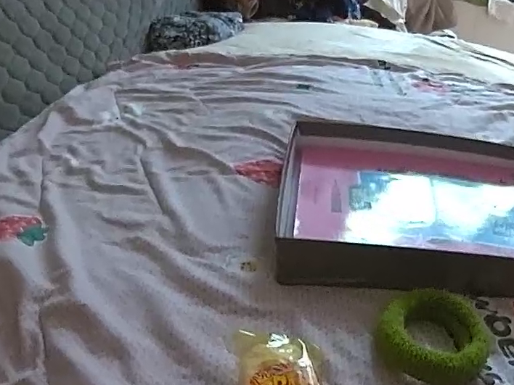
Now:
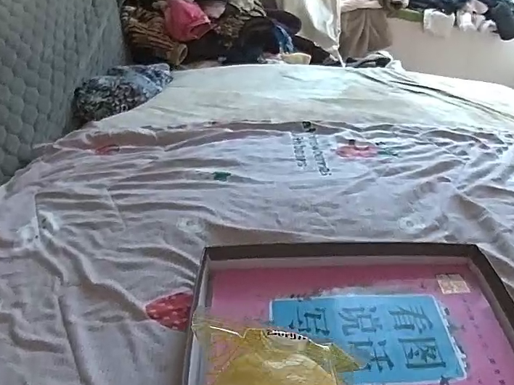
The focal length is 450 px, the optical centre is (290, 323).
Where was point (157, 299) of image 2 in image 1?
[245, 162]
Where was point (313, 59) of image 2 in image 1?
[381, 26]
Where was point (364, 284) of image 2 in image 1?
[445, 171]
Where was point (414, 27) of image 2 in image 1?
[479, 11]
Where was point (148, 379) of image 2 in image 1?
[235, 217]
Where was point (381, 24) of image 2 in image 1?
[447, 5]
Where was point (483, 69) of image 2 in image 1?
out of view
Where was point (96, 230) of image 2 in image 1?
[181, 114]
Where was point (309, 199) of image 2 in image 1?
[390, 108]
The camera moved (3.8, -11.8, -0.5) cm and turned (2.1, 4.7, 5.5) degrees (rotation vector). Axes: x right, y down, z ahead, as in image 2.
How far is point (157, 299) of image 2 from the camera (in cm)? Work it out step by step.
In image 1: (245, 162)
Lens distortion: too large to triangulate
Depth ≈ 44.1 cm
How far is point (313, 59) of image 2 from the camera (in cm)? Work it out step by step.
In image 1: (381, 26)
Lens distortion: too large to triangulate
Depth ≈ 182.8 cm
